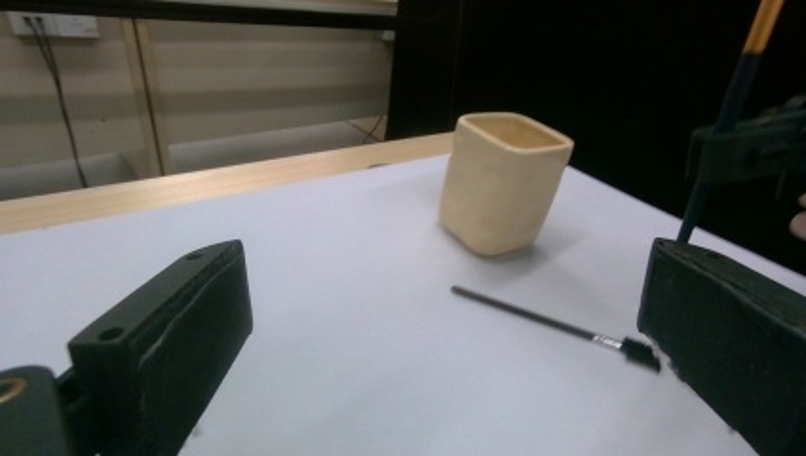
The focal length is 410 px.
From the image, the width of the cup located at [510, 156] is estimated at 97mm.
Taking depth into account, the cup located at [510, 156] and the brush located at [639, 354] are 177mm apart.
End to end, the cup located at [510, 156] spans about 139mm.
